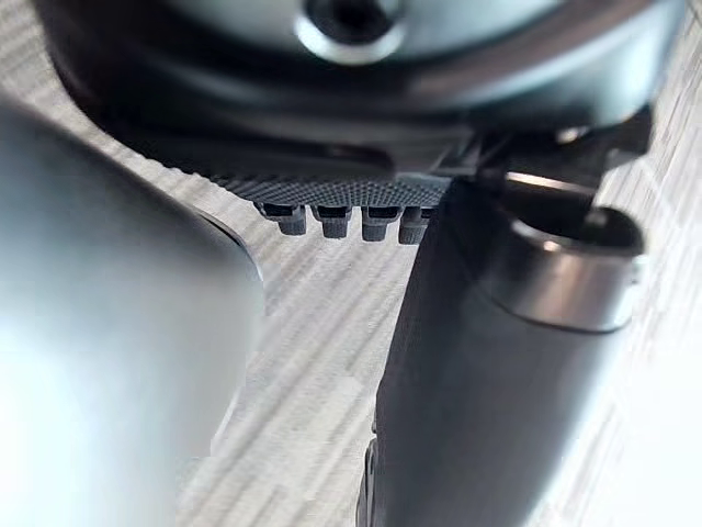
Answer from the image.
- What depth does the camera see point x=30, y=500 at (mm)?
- Maybe 61 mm.
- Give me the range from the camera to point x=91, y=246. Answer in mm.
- 76 mm from the camera.
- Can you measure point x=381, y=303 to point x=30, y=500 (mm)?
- I'd say 638 mm.
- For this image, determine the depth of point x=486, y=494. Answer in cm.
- Depth: 5.7 cm.
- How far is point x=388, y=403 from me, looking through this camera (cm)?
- I'd say 7.3 cm.
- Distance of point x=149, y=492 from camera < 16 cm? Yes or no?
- yes
